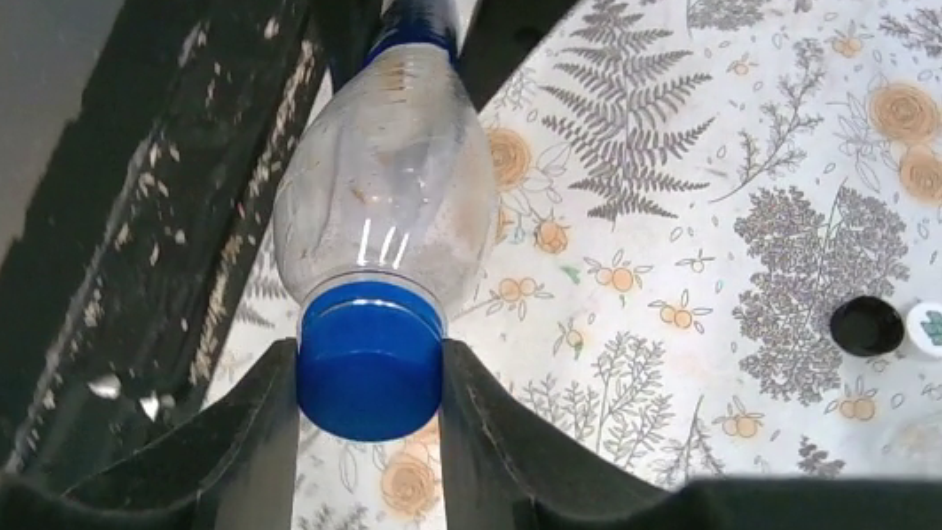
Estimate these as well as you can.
* **the blue cap located at (371, 335) span across:** 28 mm.
* **the blue Pepsi label camera depth:** 207 mm.
